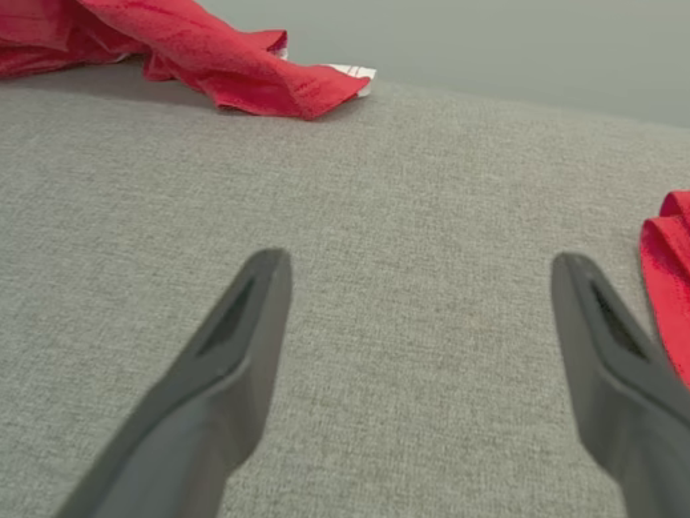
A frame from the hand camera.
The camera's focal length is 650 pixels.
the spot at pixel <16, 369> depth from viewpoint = 21.2 centimeters
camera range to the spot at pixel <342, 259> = 25.7 centimeters
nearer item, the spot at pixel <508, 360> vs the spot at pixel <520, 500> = The spot at pixel <520, 500>
